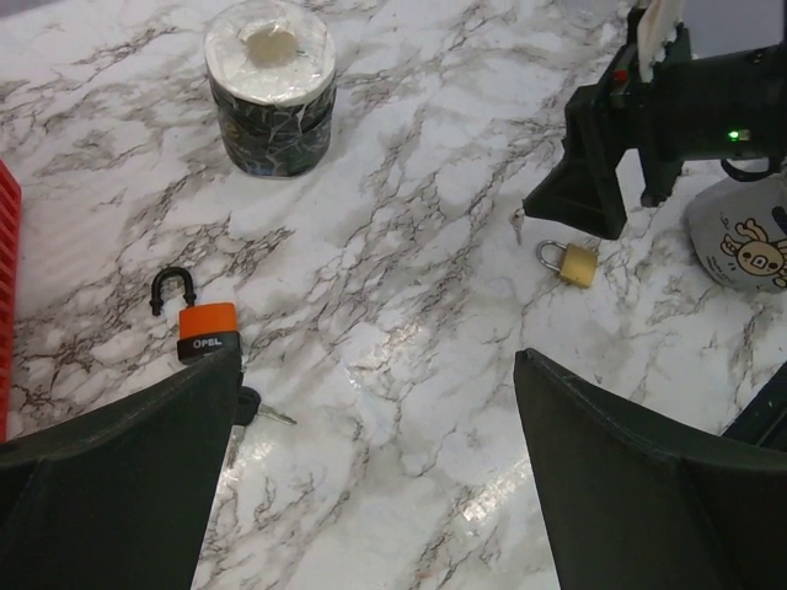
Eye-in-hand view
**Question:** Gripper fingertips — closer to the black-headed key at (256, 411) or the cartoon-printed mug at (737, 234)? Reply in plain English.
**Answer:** Considering the black-headed key at (256, 411) and the cartoon-printed mug at (737, 234), the one nearest the gripper tips turns out to be the black-headed key.

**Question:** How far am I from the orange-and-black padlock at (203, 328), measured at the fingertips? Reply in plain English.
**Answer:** The distance separating the orange-and-black padlock at (203, 328) from the fingertips is 256 millimeters.

